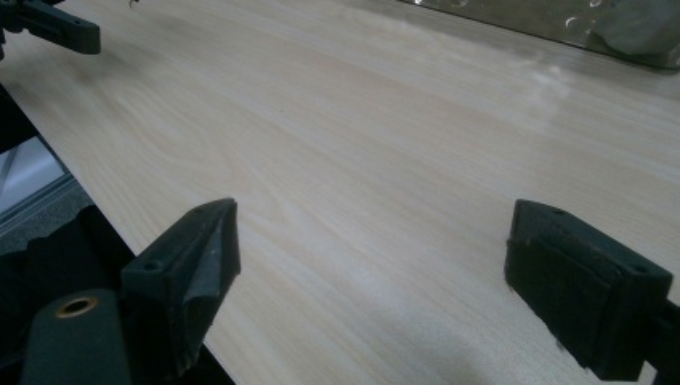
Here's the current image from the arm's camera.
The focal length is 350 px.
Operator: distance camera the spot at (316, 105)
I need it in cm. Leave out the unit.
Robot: 24
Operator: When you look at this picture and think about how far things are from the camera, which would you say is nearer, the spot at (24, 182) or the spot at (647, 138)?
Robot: spot at (647, 138)
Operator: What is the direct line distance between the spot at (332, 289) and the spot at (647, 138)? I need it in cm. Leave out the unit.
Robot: 18
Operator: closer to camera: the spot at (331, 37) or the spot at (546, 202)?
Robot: spot at (546, 202)
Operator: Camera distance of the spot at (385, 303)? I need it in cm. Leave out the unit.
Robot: 15
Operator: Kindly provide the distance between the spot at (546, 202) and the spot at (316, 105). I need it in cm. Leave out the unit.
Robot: 15
